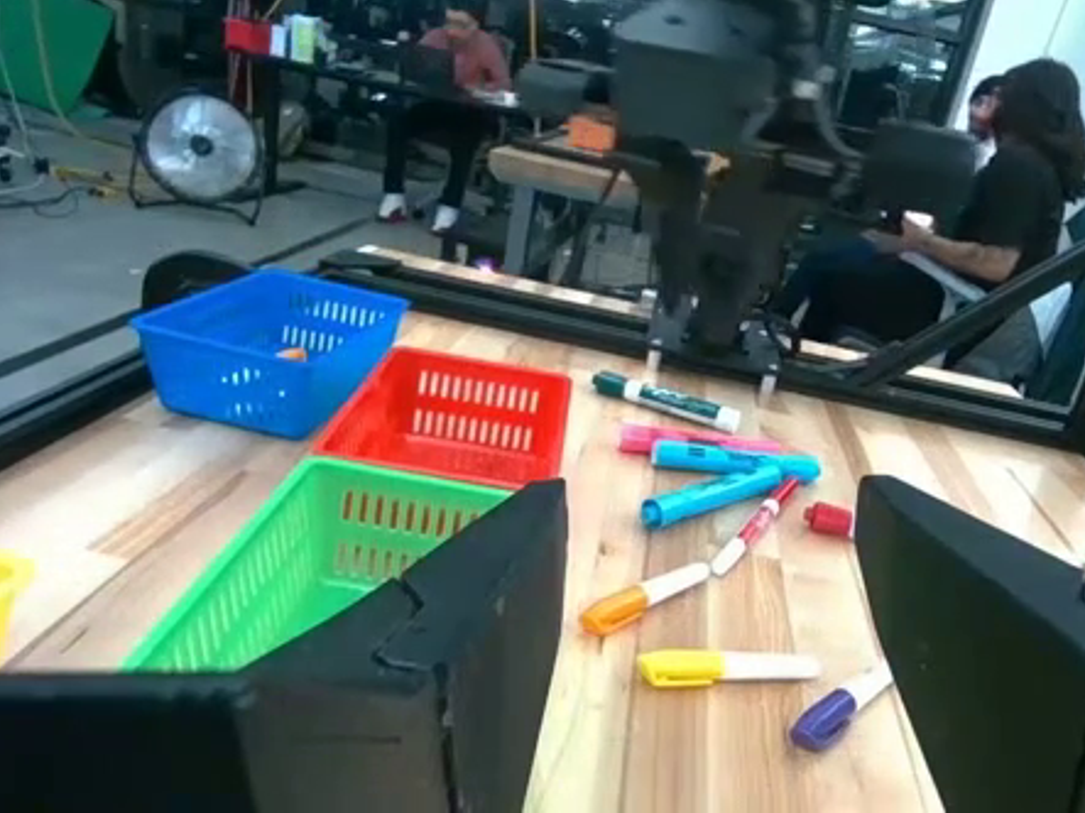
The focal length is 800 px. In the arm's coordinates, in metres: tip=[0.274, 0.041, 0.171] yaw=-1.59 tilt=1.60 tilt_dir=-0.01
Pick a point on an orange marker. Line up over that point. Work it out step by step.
Orange marker: pixel (611, 613)
Spot straight below the gripper: below the picture
Offset right in the picture: about -0.002 m
Offset up in the picture: about 0.224 m
Picture right, in the arm's axes = (cos(yaw), sin(yaw)) = (cos(-1.59), sin(-1.59)) = (-0.019, -1.000)
Picture up, in the arm's axes = (-sin(yaw), cos(yaw)) = (1.000, -0.019)
Move = offset right * picture right + offset up * picture up = -0.002 * (-0.019, -1.000) + 0.224 * (1.000, -0.019) = (0.224, -0.002) m
Target = tip + move = (0.274, 0.041) + (0.224, -0.002) = (0.498, 0.039) m
Distance to move = sqrt(0.224^2 + (-0.002)^2) = 0.224 m
Lined up already (within 0.02 m)? 0.224 >= 0.02, so no
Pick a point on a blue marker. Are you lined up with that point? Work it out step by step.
Blue marker: pixel (667, 508)
Spot straight below the gripper: below the picture
Offset right in the picture: about 0.025 m
Offset up in the picture: about 0.323 m
Picture right, in the arm's axes = (cos(yaw), sin(yaw)) = (cos(-1.59), sin(-1.59)) = (-0.019, -1.000)
Picture up, in the arm's axes = (-sin(yaw), cos(yaw)) = (1.000, -0.019)
Move = offset right * picture right + offset up * picture up = 0.025 * (-0.019, -1.000) + 0.323 * (1.000, -0.019) = (0.323, -0.031) m
Target = tip + move = (0.274, 0.041) + (0.323, -0.031) = (0.597, 0.010) m
Distance to move = sqrt(0.323^2 + (-0.031)^2) = 0.324 m
Lined up (within 0.02 m)? 0.324 >= 0.02, so no
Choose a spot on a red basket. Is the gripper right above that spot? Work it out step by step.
Red basket: pixel (449, 417)
Spot straight below the gripper: below the picture
Offset right in the picture: about -0.117 m
Offset up in the picture: about 0.378 m
Picture right, in the arm's axes = (cos(yaw), sin(yaw)) = (cos(-1.59), sin(-1.59)) = (-0.019, -1.000)
Picture up, in the arm's axes = (-sin(yaw), cos(yaw)) = (1.000, -0.019)
Move = offset right * picture right + offset up * picture up = -0.117 * (-0.019, -1.000) + 0.378 * (1.000, -0.019) = (0.380, 0.110) m
Target = tip + move = (0.274, 0.041) + (0.380, 0.110) = (0.654, 0.151) m
Distance to move = sqrt(0.380^2 + 0.110^2) = 0.396 m
Lined up (within 0.02 m)? 0.396 >= 0.02, so no
